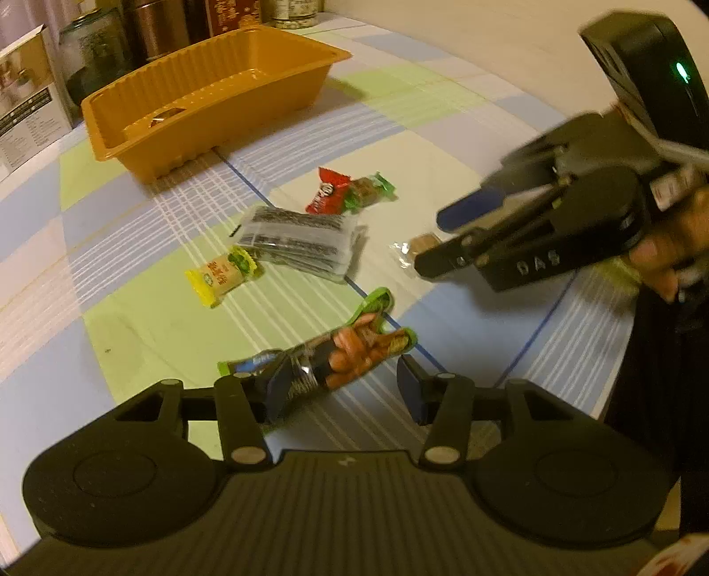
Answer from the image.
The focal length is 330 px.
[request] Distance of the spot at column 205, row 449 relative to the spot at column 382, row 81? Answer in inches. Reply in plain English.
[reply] Between the spot at column 382, row 81 and the spot at column 205, row 449, the distance is 17.6in.
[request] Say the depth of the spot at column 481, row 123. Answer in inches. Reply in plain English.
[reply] The spot at column 481, row 123 appears at a camera distance of 13.6in.
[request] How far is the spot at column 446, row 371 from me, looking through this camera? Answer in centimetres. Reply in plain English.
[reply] The camera sees the spot at column 446, row 371 at a depth of 19.1cm.
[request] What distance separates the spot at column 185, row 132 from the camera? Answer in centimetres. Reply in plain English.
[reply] The distance between the lens and the spot at column 185, row 132 is 24.5cm.
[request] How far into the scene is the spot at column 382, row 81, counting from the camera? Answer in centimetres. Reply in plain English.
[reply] In this image, the depth of the spot at column 382, row 81 is roughly 38.6cm.
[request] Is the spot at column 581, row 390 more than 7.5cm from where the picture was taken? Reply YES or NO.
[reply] YES
